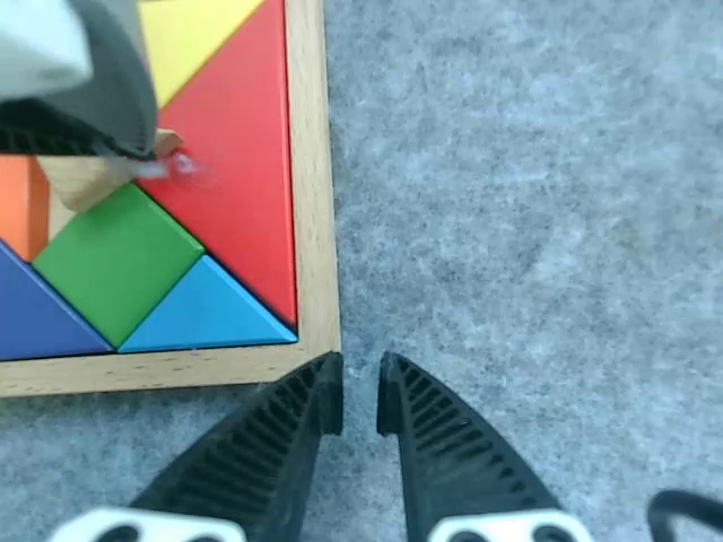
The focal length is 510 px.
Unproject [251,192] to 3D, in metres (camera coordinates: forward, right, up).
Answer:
(0.140, -0.034, 0.022)

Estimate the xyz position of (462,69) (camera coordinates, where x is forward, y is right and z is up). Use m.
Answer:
(0.148, 0.026, 0.059)

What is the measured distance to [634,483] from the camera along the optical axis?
0.130m

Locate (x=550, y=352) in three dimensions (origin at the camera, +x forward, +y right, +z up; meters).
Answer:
(0.136, 0.047, -0.022)

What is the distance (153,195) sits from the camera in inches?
5.59

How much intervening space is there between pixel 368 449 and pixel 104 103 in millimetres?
102

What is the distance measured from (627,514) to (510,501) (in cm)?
7.1

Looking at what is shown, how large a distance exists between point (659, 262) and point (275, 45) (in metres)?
0.121

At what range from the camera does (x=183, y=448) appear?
0.141 m

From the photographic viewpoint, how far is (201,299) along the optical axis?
0.451ft

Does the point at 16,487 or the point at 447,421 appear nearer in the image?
the point at 447,421

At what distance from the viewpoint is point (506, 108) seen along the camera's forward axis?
145 millimetres

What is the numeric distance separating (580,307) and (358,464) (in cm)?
7.2

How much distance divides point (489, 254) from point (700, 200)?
0.186ft

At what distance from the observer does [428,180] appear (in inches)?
5.69

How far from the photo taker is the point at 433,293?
141mm

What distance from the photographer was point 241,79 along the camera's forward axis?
0.145 metres

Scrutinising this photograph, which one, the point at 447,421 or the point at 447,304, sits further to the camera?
the point at 447,304

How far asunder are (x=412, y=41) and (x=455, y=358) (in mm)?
93

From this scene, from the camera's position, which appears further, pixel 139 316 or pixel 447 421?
pixel 139 316

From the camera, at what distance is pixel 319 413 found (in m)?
0.108
